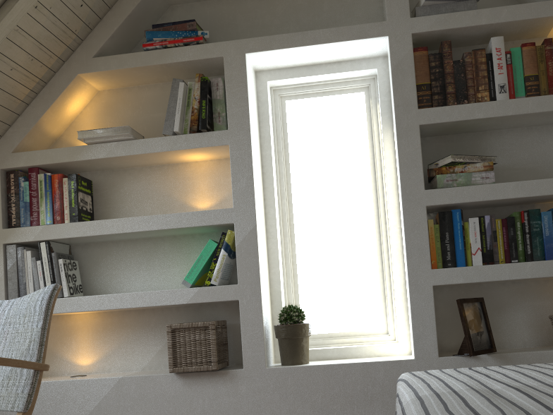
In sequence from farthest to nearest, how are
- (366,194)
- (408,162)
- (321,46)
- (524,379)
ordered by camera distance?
(366,194) → (321,46) → (408,162) → (524,379)

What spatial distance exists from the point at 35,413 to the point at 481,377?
1931 millimetres

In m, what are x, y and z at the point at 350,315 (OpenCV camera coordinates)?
(0.34, 0.50, 2.82)

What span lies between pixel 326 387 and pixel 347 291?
54cm

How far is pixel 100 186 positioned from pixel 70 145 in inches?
9.9

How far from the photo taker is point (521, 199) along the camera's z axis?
2.47 meters

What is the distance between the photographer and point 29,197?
2.81 m

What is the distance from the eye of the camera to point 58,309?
2677 mm

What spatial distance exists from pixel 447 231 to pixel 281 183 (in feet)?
2.67

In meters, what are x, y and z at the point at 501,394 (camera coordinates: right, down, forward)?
(0.49, 0.40, 1.29)

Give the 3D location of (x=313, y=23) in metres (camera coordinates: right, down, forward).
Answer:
(0.17, -0.82, 2.90)

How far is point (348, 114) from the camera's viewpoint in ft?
9.75

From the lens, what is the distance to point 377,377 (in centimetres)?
241

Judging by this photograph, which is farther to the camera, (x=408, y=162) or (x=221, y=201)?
(x=221, y=201)

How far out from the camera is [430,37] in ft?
8.71

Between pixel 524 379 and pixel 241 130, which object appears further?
pixel 241 130

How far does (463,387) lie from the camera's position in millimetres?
1418

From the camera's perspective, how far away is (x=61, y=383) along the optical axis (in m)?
2.62

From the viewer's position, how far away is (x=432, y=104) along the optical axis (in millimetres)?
2579

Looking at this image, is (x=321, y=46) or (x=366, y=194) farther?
(x=366, y=194)

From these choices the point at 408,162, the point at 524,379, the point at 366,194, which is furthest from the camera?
the point at 366,194

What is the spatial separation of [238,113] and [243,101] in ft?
0.19

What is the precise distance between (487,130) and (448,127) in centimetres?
21
